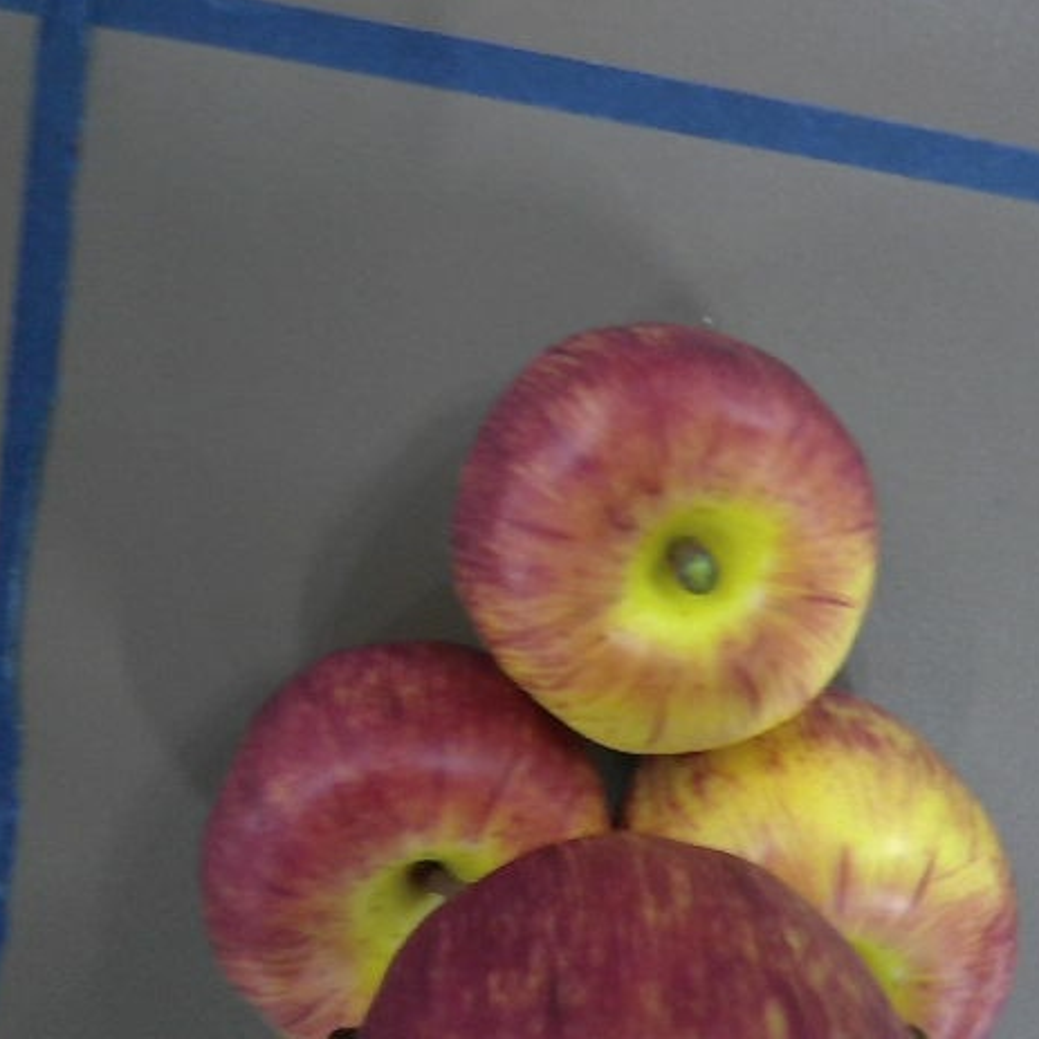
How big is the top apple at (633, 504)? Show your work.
Real size ≈ 6.7 cm
Edge pixels: (512, 383), (820, 691)
Size in the image = √((820 - 512)² + (691 - 383)²) = 436 px
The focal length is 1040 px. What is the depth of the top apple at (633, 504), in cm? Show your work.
Depth = focal length × real size / size in the image = 1040 × 6.7 / 436 = 16.0 cm
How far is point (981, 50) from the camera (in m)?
0.20
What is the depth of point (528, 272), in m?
0.20
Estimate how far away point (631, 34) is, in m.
0.20
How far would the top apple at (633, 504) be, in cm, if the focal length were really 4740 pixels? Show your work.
Depth = focal length × real size / size in the image = 4740 × 6.7 / 436 = 72.8 cm
